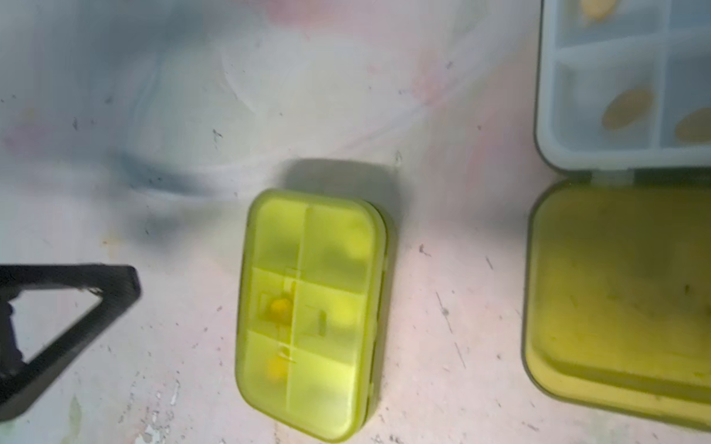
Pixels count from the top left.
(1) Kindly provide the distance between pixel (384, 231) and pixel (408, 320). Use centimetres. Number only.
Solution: 3.9
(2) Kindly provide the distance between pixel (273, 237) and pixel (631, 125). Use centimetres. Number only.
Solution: 14.7
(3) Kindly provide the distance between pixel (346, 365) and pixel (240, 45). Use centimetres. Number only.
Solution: 16.6
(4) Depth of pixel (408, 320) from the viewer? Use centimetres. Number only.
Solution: 17.0
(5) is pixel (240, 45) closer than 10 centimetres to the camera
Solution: No.
